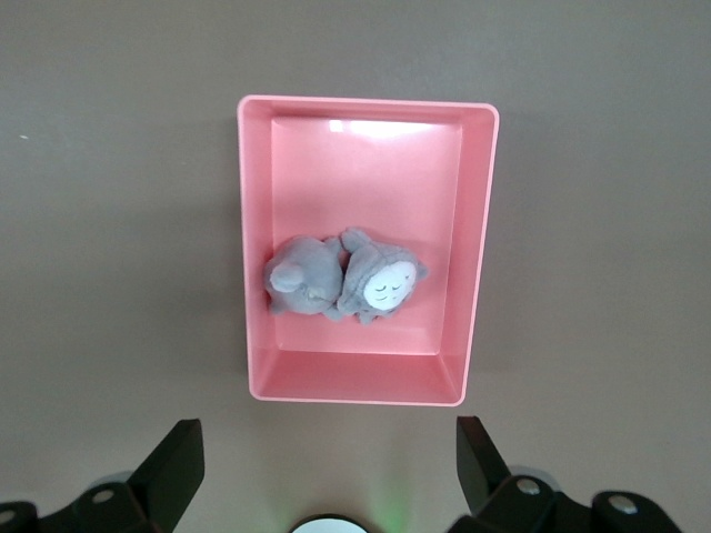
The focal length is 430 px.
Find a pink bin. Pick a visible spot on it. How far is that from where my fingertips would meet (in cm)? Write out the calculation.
Where the fingertips would meet: at (329, 424), depth: about 16.4 cm
Pink bin: at (393, 169), depth: about 50.3 cm
Ahead = object depth - fingertip depth = 50.3 - 16.4 = 33.9 cm
Right of the fingertips: about 5.3 cm
Down from the fingertips: about -17.5 cm
Straight-line distance = sqrt(ahead^2 + right^2 + down^2) = sqrt(33.9^2 + 5.3^2 + (-17.5)^2) = 38.5 cm
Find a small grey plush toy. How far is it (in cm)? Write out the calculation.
Position in the image: (304, 272)
Opposite edges: (302, 312), (304, 237)
Size in pixels = sqrt((304 - 302)^2 + (312 - 237)^2) = 75 px
Actual size: about 8.7 cm
Depth = focal length * actual size / size in pixels = 430 * 8.7 / 75 = 49.9 cm
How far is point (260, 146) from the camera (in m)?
0.459
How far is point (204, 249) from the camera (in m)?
0.534
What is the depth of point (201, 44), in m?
0.464
